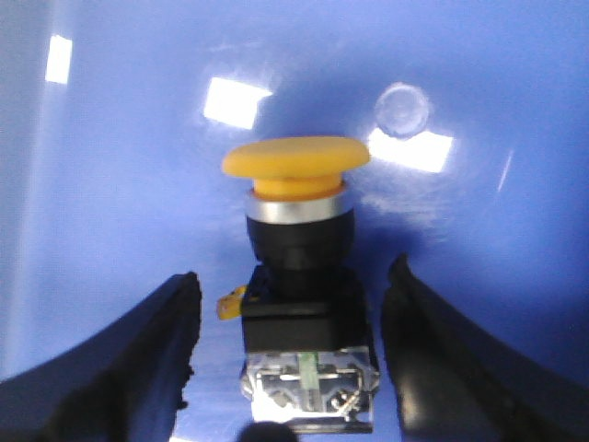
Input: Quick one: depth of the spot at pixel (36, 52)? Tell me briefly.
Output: Roughly 13.6 cm from the viewpoint.
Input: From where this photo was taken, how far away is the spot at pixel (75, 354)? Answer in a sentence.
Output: It's about 7.7 cm away.
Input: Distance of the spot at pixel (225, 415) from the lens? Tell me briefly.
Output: About 15.7 cm.
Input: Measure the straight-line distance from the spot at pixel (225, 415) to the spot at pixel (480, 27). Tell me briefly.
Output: ~14.8 cm
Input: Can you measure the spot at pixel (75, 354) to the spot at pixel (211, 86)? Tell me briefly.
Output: Approximately 8.6 cm.
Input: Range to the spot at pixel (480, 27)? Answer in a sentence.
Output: Its depth is about 12.9 cm.
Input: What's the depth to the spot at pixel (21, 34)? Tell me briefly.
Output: Close to 13.1 cm.
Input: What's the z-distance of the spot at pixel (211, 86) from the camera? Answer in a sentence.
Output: I'd say 13.7 cm.
